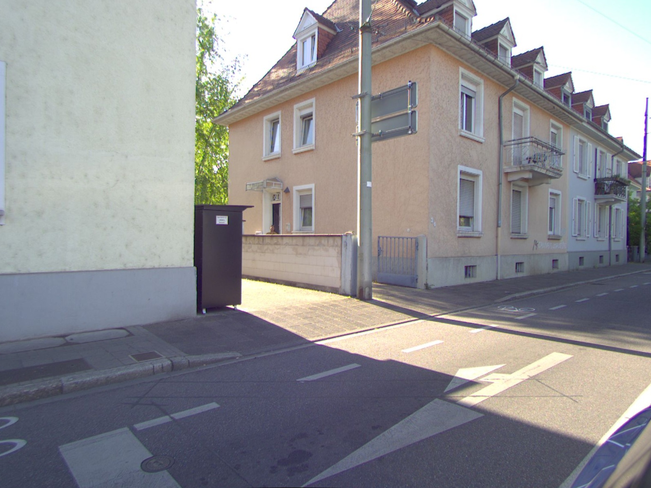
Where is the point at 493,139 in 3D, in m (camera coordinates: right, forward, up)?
(6.07, 15.13, 3.66)

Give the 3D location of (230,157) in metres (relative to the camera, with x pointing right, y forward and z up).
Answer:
(-4.95, 20.51, 4.31)

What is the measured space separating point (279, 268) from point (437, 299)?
178 inches

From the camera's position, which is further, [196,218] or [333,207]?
[333,207]

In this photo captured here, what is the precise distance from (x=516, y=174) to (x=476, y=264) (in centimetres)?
419

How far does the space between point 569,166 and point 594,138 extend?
4.56 meters

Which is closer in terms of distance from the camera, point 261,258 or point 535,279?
point 261,258

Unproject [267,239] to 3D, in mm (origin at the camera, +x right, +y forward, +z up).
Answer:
(-1844, 12493, 126)

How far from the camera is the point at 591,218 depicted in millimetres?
23590

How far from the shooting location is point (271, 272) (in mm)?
12324

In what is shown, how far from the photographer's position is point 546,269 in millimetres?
18953

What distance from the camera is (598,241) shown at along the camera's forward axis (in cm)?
2474

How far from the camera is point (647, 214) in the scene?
108ft

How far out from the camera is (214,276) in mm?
7398

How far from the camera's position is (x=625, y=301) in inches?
430

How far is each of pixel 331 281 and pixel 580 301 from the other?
6.45 meters

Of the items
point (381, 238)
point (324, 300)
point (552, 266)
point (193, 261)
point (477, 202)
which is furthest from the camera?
point (552, 266)

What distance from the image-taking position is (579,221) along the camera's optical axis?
872 inches

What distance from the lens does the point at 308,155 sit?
53.2 ft

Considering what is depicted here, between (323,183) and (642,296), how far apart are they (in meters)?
10.3

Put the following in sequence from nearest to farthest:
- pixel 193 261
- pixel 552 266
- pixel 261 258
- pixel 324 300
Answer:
pixel 193 261, pixel 324 300, pixel 261 258, pixel 552 266

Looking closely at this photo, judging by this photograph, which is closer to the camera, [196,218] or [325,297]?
[196,218]

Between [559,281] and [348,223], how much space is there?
25.2 feet
